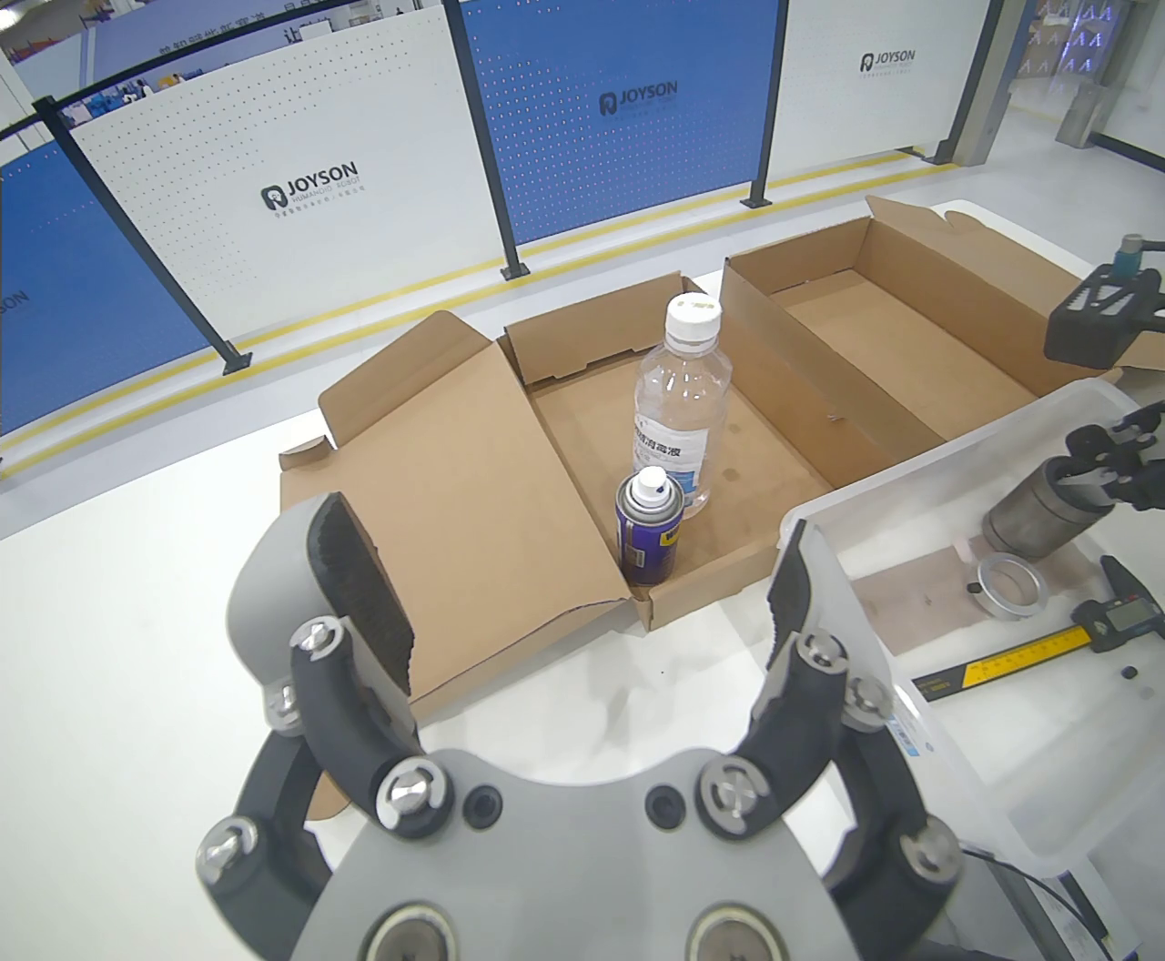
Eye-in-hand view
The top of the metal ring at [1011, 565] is 1.8 centimeters above the work surface.
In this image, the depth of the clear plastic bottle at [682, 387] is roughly 26.3 centimeters.
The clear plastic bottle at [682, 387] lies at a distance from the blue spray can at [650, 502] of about 7.3 centimeters.
